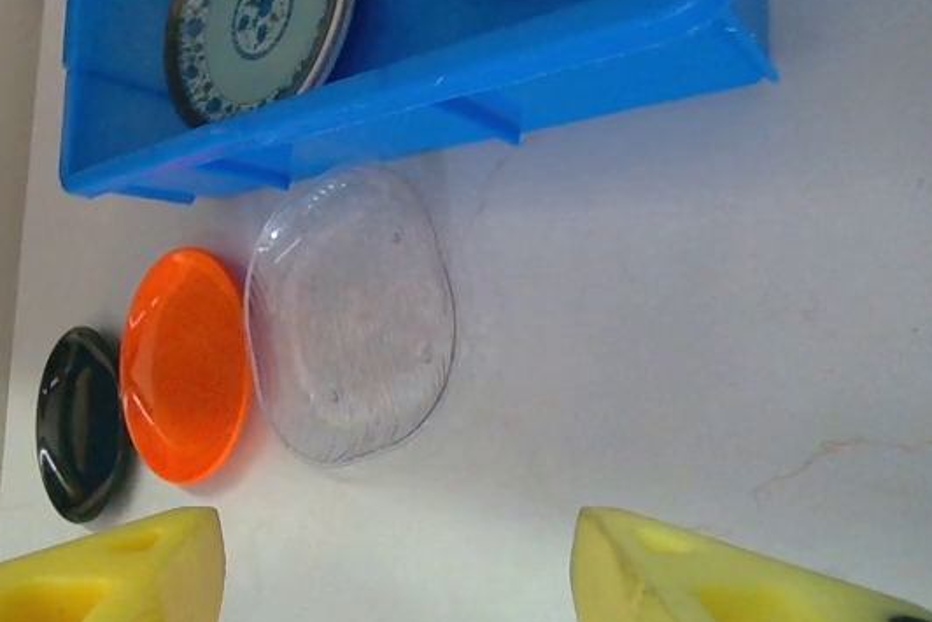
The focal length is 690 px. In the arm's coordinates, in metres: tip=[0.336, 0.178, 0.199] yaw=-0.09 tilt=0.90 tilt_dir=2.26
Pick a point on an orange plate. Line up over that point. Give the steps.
Orange plate: at (184, 356)
Spot straight below the gripper: (756, 448)
Offset right in the image: about -0.343 m
Offset up in the image: about 0.037 m
Image right, in the arm's axes = (cos(yaw), sin(yaw)) = (cos(-0.09), sin(-0.09)) = (0.996, -0.090)
Image up, in the arm's axes = (-sin(yaw), cos(yaw)) = (0.090, 0.996)
Move = offset right * image right + offset up * image up = -0.343 * (0.996, -0.090) + 0.037 * (0.090, 0.996) = (-0.338, 0.068) m
Target = tip + move = (0.336, 0.178) + (-0.338, 0.068) = (-0.002, 0.246) m
Distance to move = sqrt((-0.338)^2 + 0.068^2) = 0.345 m
Lined up to begin with (within 0.02 m)? 0.345 >= 0.02, so no
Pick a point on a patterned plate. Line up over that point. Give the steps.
Patterned plate: at (261, 7)
Spot straight below the gripper: (756, 448)
Offset right in the image: about -0.241 m
Offset up in the image: about 0.235 m
Image right, in the arm's axes = (cos(yaw), sin(yaw)) = (cos(-0.09), sin(-0.09)) = (0.996, -0.090)
Image up, in the arm's axes = (-sin(yaw), cos(yaw)) = (0.090, 0.996)
Move = offset right * image right + offset up * image up = -0.241 * (0.996, -0.090) + 0.235 * (0.090, 0.996) = (-0.219, 0.256) m
Target = tip + move = (0.336, 0.178) + (-0.219, 0.256) = (0.117, 0.434) m
Distance to move = sqrt((-0.219)^2 + 0.256^2) = 0.337 m
Lined up to begin with (within 0.02 m)? 0.337 >= 0.02, so no
